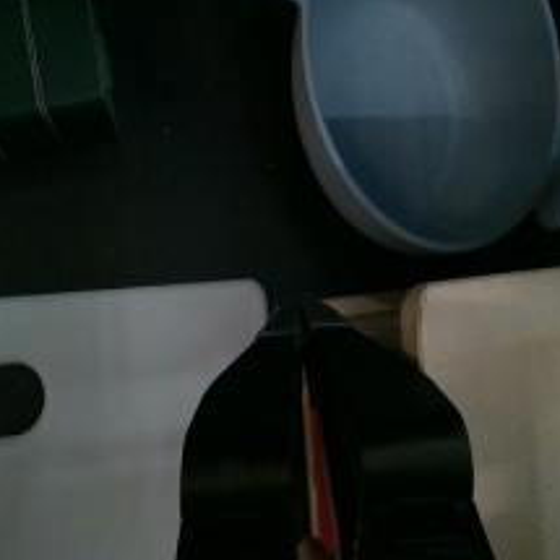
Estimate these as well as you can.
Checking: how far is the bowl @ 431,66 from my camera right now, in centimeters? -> 22.7 centimeters
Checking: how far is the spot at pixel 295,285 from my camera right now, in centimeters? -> 20.5 centimeters
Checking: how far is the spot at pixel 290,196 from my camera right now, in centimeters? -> 20.5 centimeters
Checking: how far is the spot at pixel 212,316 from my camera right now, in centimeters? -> 19.4 centimeters
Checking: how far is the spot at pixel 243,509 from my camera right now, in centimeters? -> 7.1 centimeters
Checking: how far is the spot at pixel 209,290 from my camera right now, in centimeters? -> 19.4 centimeters
